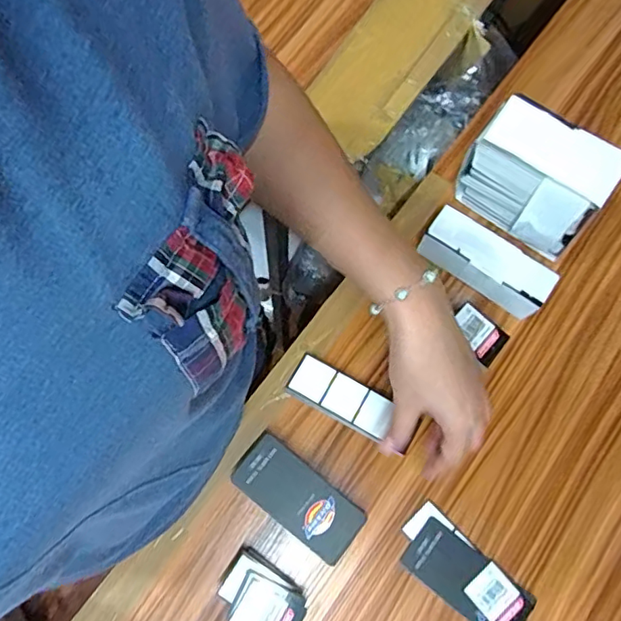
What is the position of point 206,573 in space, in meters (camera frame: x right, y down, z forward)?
(-0.088, 0.222, 0.447)

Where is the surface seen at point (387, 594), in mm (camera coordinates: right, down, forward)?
(64, 236, 442)

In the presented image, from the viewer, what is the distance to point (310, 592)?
1.438 ft

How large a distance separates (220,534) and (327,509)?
97 millimetres

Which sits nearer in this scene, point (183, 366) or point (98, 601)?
point (183, 366)

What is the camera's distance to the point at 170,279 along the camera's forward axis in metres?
0.19

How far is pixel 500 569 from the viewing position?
1.500 feet

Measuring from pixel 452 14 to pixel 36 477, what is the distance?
0.64 metres

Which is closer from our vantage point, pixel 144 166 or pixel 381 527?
pixel 144 166

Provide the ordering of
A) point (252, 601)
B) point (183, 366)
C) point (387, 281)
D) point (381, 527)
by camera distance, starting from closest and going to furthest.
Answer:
point (183, 366), point (387, 281), point (252, 601), point (381, 527)

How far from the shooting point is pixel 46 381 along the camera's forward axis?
0.594 ft

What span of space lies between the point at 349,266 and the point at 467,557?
27.8 centimetres

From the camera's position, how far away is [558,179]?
0.46 metres

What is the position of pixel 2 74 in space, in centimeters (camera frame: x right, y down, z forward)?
(-7.8, -6.0, 13.8)

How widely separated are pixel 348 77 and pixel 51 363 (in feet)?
1.68

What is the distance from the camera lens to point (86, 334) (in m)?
0.18

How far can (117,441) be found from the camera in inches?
8.35

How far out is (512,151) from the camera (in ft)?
1.53

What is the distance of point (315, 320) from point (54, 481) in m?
0.32

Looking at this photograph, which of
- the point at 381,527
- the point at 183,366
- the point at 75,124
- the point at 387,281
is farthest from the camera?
the point at 381,527

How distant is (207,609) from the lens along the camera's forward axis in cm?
44.2

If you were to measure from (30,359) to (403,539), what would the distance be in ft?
1.24

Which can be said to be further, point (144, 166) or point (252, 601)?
point (252, 601)
